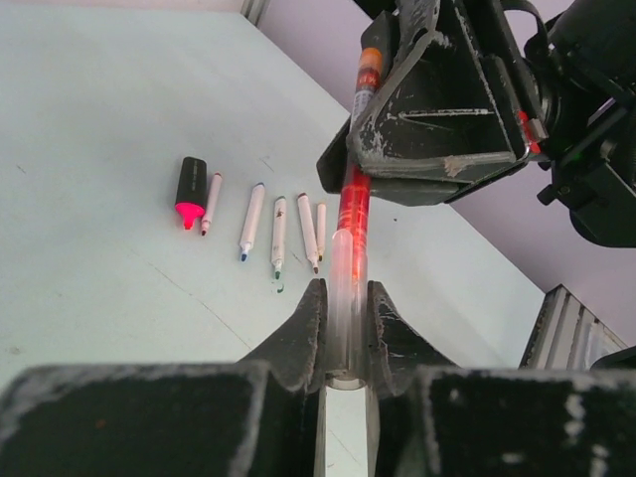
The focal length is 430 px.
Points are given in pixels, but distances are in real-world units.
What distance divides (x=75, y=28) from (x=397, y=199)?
52.9cm

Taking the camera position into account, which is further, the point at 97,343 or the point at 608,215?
the point at 97,343

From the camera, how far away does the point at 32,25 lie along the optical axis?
0.502 metres

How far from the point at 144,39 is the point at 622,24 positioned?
22.06 inches

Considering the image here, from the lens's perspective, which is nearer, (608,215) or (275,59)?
(608,215)

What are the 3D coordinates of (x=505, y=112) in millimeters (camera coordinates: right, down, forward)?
(80, -54, 176)

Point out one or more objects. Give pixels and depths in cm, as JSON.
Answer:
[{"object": "metal rail", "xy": [569, 329], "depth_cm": 59.0}, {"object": "black highlighter", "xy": [190, 193], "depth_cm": 42.4}]

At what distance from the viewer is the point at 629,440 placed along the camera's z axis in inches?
1.14

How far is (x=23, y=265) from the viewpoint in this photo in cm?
32.9

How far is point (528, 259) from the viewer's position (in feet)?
2.230

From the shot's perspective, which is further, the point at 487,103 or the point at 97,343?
the point at 97,343

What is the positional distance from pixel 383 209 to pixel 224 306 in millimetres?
280

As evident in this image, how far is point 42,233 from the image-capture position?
1.151 ft

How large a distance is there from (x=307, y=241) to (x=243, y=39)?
422mm

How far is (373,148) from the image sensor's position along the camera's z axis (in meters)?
0.143

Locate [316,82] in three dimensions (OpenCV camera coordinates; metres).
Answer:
(-0.001, -0.264, 0.728)

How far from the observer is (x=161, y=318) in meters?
0.348

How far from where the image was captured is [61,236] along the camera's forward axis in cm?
35.6
